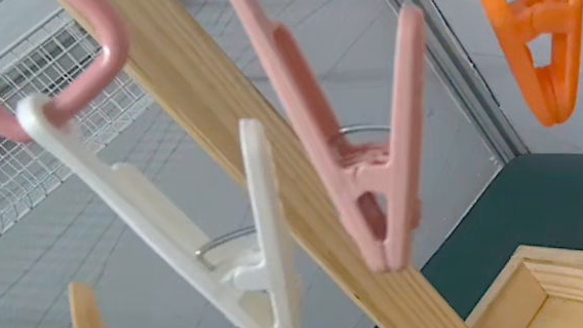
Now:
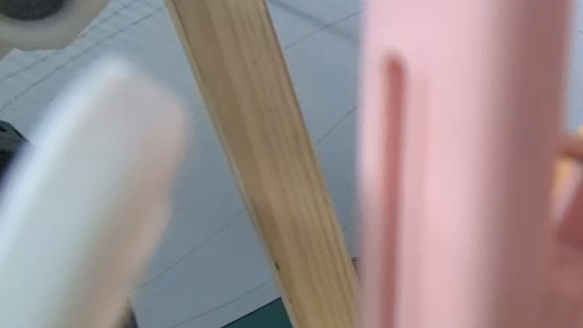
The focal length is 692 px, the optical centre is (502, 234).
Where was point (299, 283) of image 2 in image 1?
[383, 296]
